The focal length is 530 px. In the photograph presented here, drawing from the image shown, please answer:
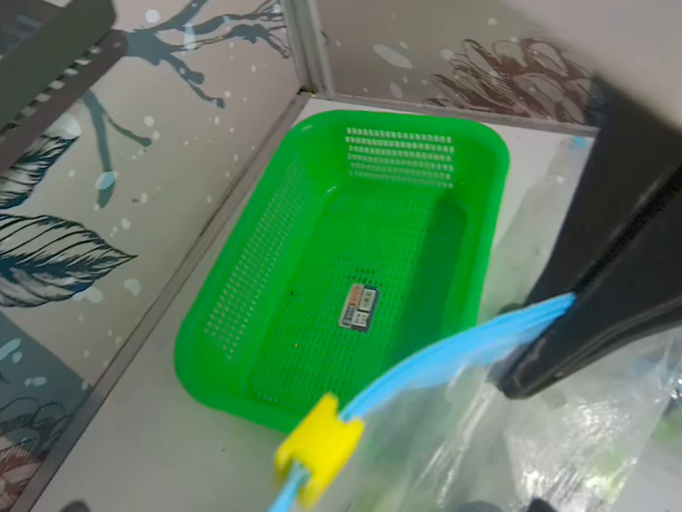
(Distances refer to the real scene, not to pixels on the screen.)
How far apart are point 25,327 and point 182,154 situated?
273 millimetres

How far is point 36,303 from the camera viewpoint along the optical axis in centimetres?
53.9

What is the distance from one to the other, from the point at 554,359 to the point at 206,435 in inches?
18.72

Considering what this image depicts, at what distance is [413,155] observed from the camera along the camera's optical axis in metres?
0.651

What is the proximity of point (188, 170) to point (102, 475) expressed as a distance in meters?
0.359

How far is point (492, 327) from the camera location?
12.8 cm

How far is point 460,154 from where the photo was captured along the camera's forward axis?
623 millimetres

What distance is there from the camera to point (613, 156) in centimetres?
12.3

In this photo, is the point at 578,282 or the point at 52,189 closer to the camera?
the point at 578,282

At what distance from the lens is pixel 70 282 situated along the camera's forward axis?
1.873 feet

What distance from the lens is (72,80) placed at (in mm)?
348

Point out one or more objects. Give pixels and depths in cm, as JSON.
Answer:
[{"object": "green basket", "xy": [400, 119], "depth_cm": 63.0}]

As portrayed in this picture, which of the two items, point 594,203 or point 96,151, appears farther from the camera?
point 96,151

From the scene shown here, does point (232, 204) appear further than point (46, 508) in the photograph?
Yes

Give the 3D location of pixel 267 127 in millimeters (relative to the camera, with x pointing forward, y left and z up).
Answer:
(845, 120, 197)

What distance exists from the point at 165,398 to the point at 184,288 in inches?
5.49

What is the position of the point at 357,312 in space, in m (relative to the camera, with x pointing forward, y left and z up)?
(0.593, -0.016, -0.056)

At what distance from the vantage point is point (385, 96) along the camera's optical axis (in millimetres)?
883
